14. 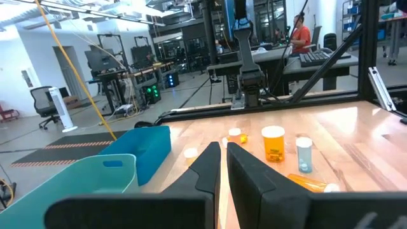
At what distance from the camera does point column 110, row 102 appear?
Approximately 14.5 ft.

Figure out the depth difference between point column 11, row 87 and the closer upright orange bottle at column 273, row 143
Approximately 16.1 ft.

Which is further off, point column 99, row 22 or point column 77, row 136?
Point column 99, row 22.

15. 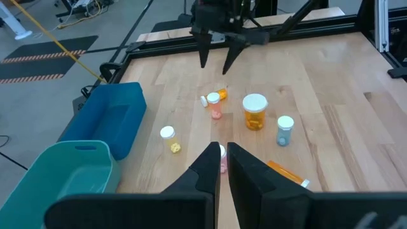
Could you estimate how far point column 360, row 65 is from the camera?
Approximately 1.6 ft.

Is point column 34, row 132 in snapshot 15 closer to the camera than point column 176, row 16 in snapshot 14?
Yes.

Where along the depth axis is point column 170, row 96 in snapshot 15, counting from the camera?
Approximately 1.8 ft.

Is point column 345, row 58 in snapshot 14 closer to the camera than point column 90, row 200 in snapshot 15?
No.

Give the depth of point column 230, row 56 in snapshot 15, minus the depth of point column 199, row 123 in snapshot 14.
-1.1 ft.

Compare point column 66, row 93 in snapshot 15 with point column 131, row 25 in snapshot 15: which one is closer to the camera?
Point column 66, row 93 in snapshot 15.

